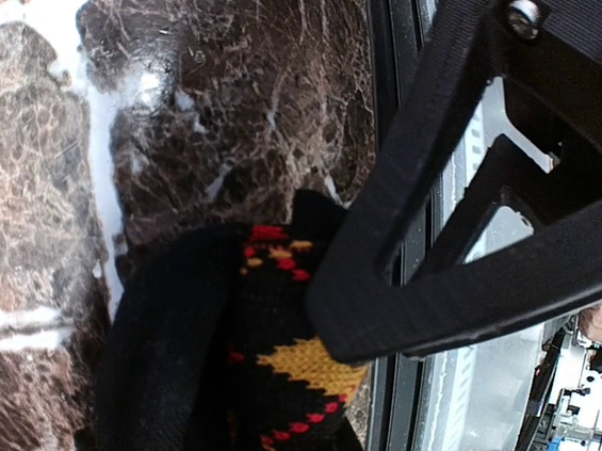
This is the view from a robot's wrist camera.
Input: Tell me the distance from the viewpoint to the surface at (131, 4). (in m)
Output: 0.069
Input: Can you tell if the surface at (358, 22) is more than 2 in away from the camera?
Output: yes
